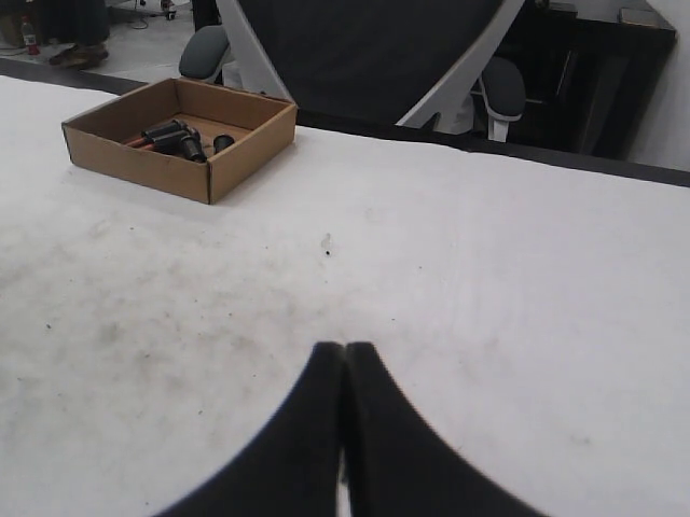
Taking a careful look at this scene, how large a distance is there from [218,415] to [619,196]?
16.52 inches

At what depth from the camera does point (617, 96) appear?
130.6 centimetres

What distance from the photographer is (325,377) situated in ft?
0.318

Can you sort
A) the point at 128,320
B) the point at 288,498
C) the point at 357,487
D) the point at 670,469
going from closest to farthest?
the point at 288,498
the point at 357,487
the point at 670,469
the point at 128,320

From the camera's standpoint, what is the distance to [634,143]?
4.451ft

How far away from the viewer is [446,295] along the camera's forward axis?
14.61 inches

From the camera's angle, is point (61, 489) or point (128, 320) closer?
point (61, 489)

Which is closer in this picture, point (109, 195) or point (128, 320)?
point (128, 320)

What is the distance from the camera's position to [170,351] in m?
0.312

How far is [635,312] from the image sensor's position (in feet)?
1.213

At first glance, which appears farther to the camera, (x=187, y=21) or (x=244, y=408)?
(x=187, y=21)

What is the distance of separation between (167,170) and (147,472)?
0.851ft

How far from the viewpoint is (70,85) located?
0.649 metres

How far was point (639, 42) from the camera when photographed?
1.217 meters

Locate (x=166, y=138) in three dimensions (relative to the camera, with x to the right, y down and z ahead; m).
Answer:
(-0.171, -0.091, 0.503)

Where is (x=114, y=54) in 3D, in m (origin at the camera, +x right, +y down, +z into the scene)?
(-1.328, -1.033, 3.048)

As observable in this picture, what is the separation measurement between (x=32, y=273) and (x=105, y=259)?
0.148 ft

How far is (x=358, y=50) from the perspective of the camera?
30.68 inches

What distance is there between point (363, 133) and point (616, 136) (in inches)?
40.53

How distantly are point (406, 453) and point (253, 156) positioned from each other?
17.18 inches

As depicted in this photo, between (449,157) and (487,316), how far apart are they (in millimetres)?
238

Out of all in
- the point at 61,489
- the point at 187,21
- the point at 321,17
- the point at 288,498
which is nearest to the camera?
the point at 288,498

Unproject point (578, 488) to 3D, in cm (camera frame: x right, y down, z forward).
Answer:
(11.2, 12.3, 25.9)
